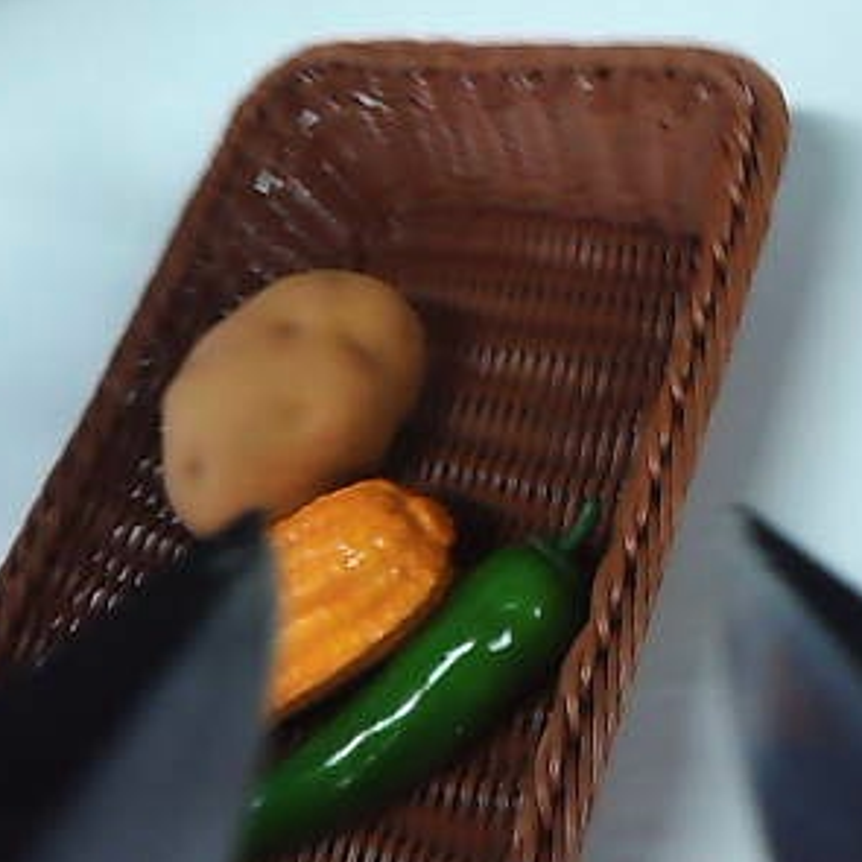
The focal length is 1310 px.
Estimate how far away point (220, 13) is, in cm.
58.6
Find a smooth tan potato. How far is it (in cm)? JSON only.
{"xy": [293, 395], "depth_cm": 36.7}
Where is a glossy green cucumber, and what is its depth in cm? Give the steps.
Pixel: (422, 696)
Edges: (392, 652), (473, 741)
Span in pixels = sqrt((473 - 392)^2 + (741 - 652)^2) = 120 px
Real span ≈ 3.0 cm
Depth = focal length * real span / span in pixels = 1310 * 3.0 / 120 = 32.8 cm
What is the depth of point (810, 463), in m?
0.377
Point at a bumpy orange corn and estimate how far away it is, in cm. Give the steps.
Pixel: (346, 588)
Edges: (360, 674), (363, 482)
Span in pixels = sqrt((363 - 360)^2 + (674 - 482)^2) = 192 px
Real span ≈ 5.0 cm
Depth = focal length * real span / span in pixels = 1310 * 5.0 / 192 = 34.1 cm
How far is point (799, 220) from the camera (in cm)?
42.0
